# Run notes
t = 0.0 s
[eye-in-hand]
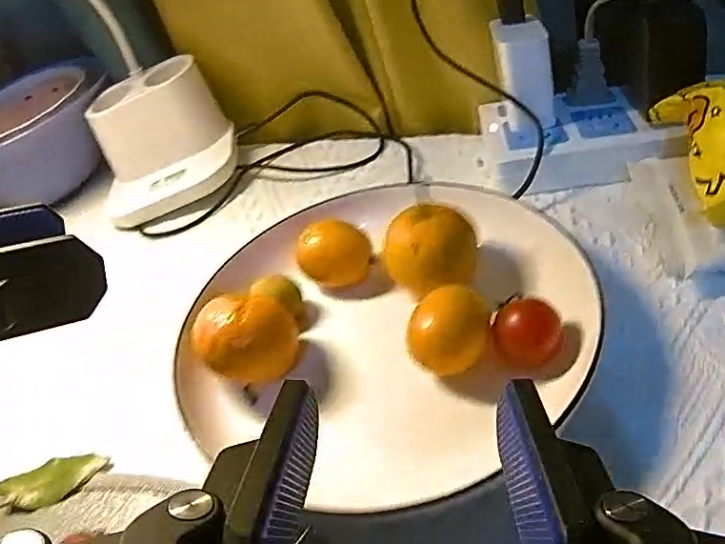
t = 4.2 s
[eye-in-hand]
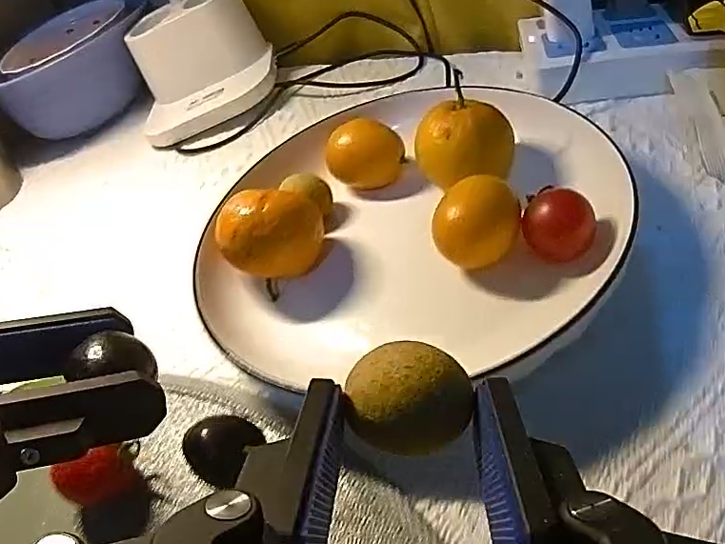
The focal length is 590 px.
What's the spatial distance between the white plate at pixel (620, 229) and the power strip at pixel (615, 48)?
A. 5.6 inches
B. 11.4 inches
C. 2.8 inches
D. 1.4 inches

A.

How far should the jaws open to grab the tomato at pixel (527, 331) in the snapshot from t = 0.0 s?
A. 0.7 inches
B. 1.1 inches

B.

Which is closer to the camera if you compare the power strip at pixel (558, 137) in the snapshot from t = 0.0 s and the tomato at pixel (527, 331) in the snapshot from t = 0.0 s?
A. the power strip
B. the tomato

B.

